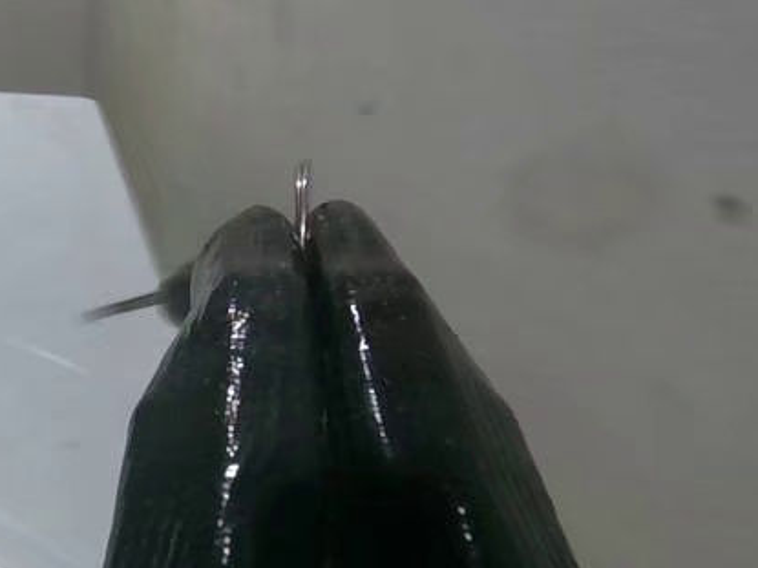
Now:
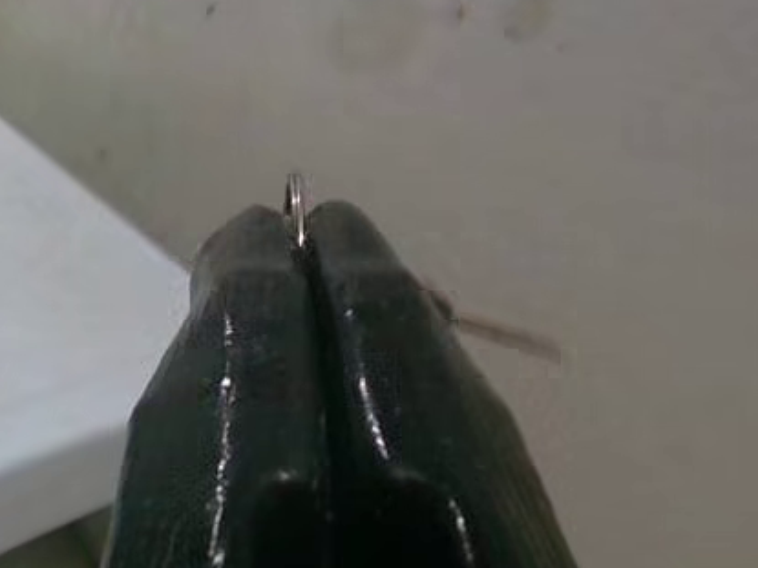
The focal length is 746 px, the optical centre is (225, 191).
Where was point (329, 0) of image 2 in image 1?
[560, 22]
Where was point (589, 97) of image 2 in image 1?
out of view
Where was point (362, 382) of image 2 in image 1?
on the gripper
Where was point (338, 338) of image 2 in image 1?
on the gripper
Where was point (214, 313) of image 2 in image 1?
on the gripper
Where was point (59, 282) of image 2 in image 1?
hidden
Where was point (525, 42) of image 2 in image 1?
out of view
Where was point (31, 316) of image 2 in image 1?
hidden
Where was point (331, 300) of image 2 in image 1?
on the gripper
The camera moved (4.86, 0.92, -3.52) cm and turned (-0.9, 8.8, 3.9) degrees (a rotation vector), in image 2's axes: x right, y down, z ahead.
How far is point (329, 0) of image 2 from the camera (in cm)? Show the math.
Same point in image 1: (560, 22)
Lens distortion: small
Corrected for the turn = (560, 22) rotated by (0.9, -8.8, -3.9) degrees = (420, 1)
Shift in x = 420 − 329 = 91 px
Pixels from centre = 420 − 225 = 195 px
Depth = (focal length × move right − pixels from centre × move ahead) ÷ shift = (746 × 4.86 − 195 × (-3.52)) ÷ 91 = (3625.56 − (-686.4)) ÷ 91 = 4311.96 ÷ 91 = 47.4 cm
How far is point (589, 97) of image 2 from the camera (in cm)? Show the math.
Same point in image 1: out of view, so can't triangulate
Depth ≈ 33.6 cm
